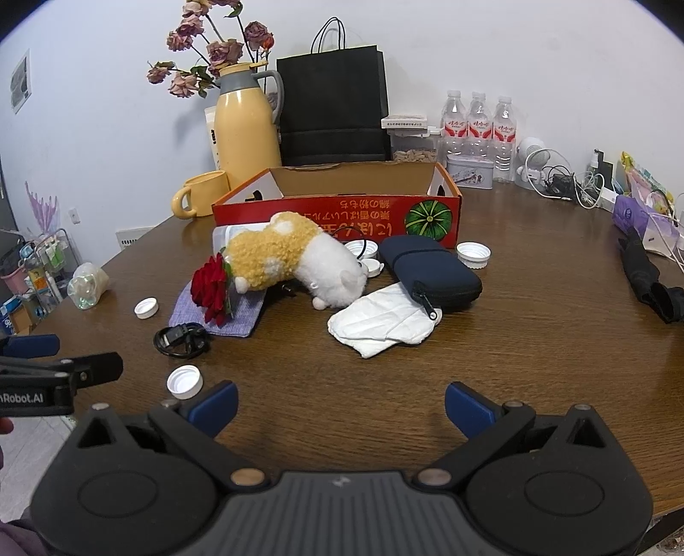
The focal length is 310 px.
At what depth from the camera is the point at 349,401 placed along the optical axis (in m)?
0.21

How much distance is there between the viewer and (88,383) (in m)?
0.14

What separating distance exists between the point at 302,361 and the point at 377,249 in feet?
0.56

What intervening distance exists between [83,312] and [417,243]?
459mm

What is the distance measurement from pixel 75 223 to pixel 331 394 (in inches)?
71.66

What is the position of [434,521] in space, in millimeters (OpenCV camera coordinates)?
(16, 36, 43)

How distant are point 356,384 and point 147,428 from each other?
6.62 inches

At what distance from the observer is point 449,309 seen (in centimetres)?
28.7

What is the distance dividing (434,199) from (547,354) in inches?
8.46

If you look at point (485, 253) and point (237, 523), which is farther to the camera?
point (485, 253)

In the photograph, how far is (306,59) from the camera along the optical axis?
22.15 inches

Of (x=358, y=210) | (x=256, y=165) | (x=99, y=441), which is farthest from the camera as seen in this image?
(x=256, y=165)

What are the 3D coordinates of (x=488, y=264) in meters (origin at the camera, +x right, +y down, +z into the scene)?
(0.176, -0.053, 0.351)

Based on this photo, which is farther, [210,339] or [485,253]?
[485,253]

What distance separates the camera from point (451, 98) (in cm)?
59.9

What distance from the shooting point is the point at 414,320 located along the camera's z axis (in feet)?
0.85

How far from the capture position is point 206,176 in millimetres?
617

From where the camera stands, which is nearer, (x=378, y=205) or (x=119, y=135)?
(x=378, y=205)

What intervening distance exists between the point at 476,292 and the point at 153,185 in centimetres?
118.5

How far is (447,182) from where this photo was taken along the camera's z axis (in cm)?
41.2

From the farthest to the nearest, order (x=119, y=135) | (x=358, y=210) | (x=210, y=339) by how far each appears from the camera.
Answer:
1. (x=119, y=135)
2. (x=358, y=210)
3. (x=210, y=339)

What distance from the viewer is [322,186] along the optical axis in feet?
1.90

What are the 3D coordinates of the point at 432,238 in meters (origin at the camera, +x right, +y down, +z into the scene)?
(0.104, -0.080, 0.350)
